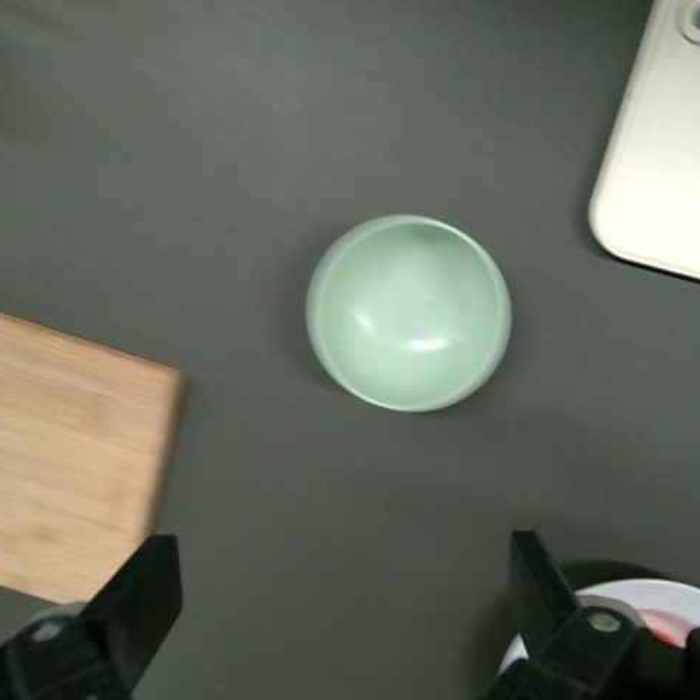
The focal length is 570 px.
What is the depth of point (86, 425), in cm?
46.6
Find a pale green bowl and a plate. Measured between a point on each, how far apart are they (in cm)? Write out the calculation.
Pale green bowl: at (409, 311), depth ≈ 43.8 cm
Plate: at (627, 598), depth ≈ 45.0 cm
Gap in the image plane ≈ 28.9 cm
Depth gap = 45.0 - 43.8 = 1.2 cm
Total distance = sqrt(gap in the image plane^2 + depth gap^2) = sqrt(28.9^2 + 1.2^2) = 28.9 cm
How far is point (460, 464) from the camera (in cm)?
46.8
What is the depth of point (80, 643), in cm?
10.3
